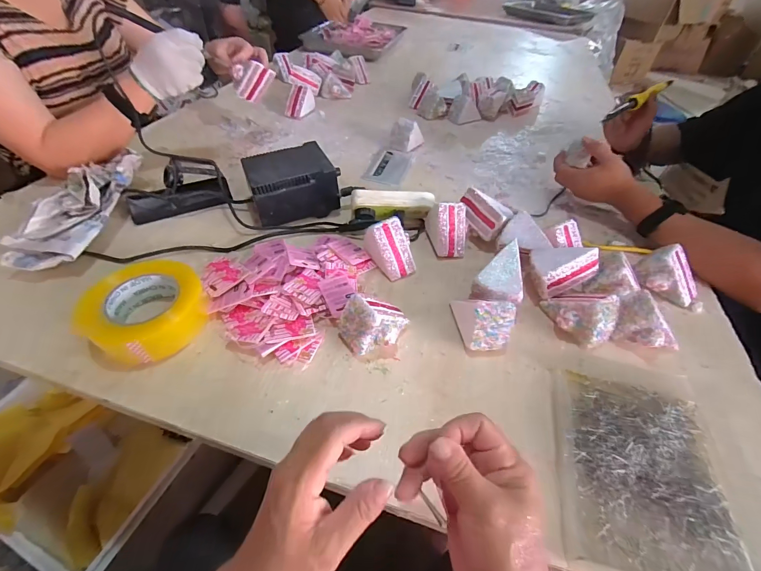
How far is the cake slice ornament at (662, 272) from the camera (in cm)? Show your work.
Edges: (663, 246), (687, 308)
True size ≈ 10.0 cm
Size in the image = √((687 - 663)² + (308 - 246)²) = 66 px
Focal length ≈ 340 px
Depth = focal length · true size / size in the image = 340 · 10.0 / 66 = 51.5 cm
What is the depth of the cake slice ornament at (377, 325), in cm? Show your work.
Edges: (337, 320), (397, 345)
True size ≈ 8.0 cm
Size in the image = √((397 - 337)² + (345 - 320)²) = 65 px
Depth = focal length · true size / size in the image = 340 · 8.0 / 65 = 41.8 cm
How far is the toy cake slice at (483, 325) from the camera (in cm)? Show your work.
Edges: (450, 309), (516, 309)
True size ≈ 8.5 cm
Size in the image = 516 - 450 = 66 px
Depth = focal length · true size / size in the image = 340 · 8.5 / 66 = 43.8 cm
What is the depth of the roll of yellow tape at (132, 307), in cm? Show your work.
Edges: (73, 313), (208, 314)
True size ≈ 16.7 cm
Size in the image = √((208 - 73)² + (314 - 313)²) = 135 px
Depth = focal length · true size / size in the image = 340 · 16.7 / 135 = 42.1 cm
